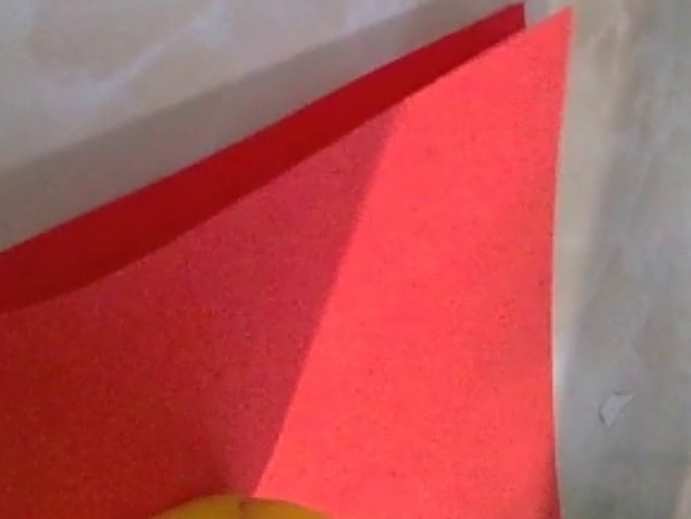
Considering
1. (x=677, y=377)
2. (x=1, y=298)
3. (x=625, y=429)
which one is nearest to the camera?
(x=1, y=298)

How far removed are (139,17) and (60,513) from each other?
0.141 feet

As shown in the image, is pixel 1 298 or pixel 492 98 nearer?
pixel 1 298

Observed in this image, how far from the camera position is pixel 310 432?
10.4 centimetres

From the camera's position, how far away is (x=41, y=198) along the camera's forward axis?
0.074 metres

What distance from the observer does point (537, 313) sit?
14.2cm

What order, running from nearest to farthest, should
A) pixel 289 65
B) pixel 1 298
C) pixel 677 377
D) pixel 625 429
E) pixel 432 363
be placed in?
pixel 1 298 < pixel 289 65 < pixel 432 363 < pixel 625 429 < pixel 677 377

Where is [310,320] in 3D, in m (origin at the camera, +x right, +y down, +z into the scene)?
(-0.004, 0.006, 0.101)

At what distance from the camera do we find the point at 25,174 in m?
0.072

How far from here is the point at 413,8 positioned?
11.2 centimetres

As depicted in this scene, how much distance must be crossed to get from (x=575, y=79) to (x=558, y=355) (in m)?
0.045

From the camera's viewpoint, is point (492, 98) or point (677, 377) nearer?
point (492, 98)

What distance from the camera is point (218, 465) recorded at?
0.094m

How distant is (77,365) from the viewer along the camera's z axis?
0.257ft

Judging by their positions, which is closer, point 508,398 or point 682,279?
point 508,398

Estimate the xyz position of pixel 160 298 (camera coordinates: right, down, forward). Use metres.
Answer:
(-0.017, 0.004, 0.085)

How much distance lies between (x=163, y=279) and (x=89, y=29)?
0.077 feet

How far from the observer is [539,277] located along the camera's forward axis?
0.141m

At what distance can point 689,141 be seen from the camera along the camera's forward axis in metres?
0.195

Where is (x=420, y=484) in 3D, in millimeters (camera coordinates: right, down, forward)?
(9, 29, 124)

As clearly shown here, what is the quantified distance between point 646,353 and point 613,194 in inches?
1.60

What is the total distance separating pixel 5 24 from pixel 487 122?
7.0 cm

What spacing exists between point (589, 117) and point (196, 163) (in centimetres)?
8.8
